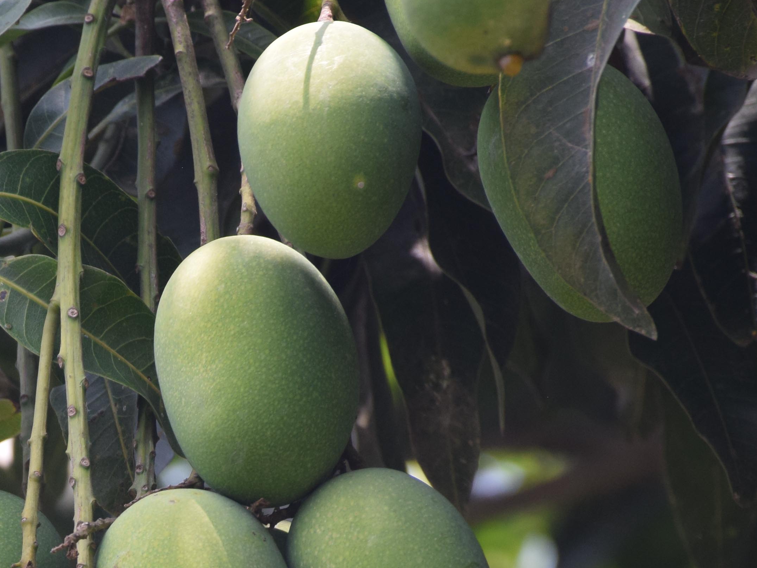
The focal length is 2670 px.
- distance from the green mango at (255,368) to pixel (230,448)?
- 28 millimeters
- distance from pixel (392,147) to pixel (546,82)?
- 53 millimeters
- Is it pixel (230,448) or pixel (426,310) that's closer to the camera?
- Pixel (230,448)
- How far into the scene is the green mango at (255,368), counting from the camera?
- 870 millimeters
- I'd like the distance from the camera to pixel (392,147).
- 884 millimeters
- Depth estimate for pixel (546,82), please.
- 867 millimeters
